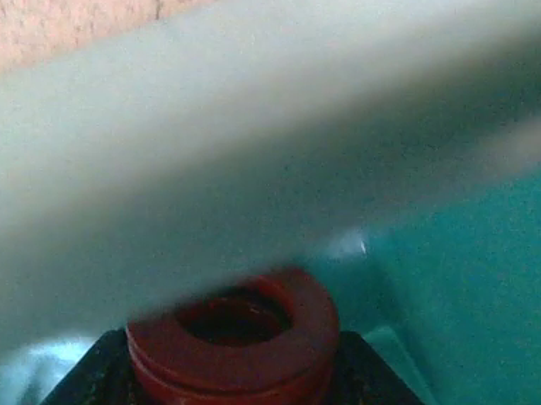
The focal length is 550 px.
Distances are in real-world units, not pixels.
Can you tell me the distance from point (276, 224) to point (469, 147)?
3.5 centimetres

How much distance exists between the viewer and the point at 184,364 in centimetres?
7.5

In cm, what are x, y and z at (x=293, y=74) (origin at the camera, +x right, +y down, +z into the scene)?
(0.3, -1.9, 8.3)

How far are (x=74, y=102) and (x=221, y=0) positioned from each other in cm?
2.6

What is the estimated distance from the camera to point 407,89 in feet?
0.284

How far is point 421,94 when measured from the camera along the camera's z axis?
0.285 feet

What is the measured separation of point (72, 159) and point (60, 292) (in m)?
0.024

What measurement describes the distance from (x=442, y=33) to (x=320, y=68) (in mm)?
19

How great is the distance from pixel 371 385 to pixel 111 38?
0.059 meters

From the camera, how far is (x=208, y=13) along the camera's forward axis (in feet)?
0.256

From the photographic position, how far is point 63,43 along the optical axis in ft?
0.250

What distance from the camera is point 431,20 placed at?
0.084 meters

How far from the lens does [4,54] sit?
0.075 meters

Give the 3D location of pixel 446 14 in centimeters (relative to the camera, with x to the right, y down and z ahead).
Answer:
(2.7, -2.8, 8.4)

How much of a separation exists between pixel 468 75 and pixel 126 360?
0.219 feet

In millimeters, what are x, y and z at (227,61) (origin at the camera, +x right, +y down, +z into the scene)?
(-6, -21, 81)

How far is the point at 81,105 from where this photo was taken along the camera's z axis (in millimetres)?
80

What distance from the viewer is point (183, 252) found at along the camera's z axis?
93mm
